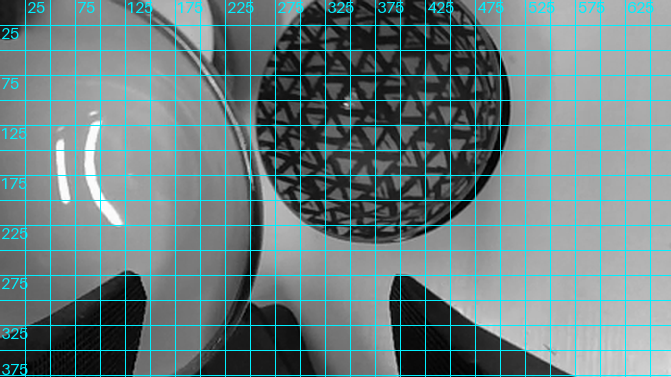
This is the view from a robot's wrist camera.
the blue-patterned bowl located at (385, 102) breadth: 0.12 m
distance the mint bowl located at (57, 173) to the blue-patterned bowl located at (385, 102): 0.18 m
